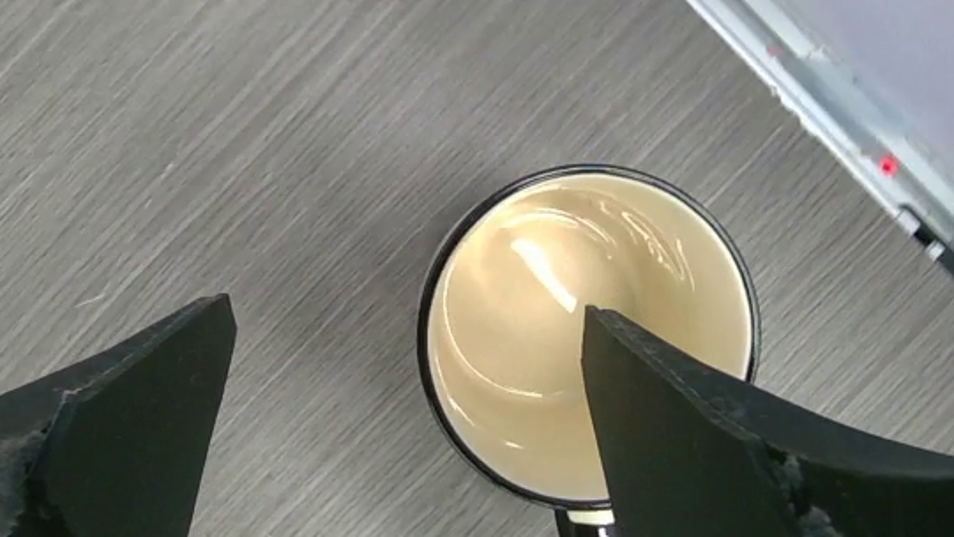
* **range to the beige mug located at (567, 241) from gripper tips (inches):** 4.8
